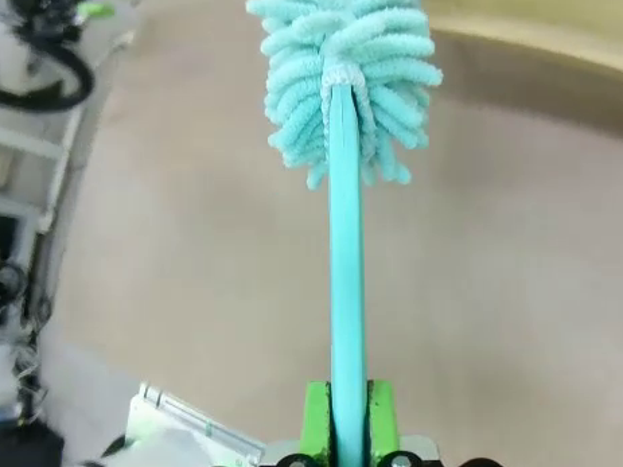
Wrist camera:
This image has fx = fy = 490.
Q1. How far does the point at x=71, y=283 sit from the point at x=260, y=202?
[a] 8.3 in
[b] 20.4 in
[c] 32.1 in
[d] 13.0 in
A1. d

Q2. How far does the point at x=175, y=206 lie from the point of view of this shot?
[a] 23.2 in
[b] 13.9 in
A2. a

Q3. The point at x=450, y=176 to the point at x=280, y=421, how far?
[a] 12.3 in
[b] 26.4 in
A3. a

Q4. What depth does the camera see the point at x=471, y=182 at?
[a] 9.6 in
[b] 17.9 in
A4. b

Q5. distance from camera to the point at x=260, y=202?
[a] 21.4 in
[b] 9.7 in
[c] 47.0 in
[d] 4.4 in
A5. a

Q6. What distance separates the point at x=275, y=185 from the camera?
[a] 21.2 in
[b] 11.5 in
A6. a

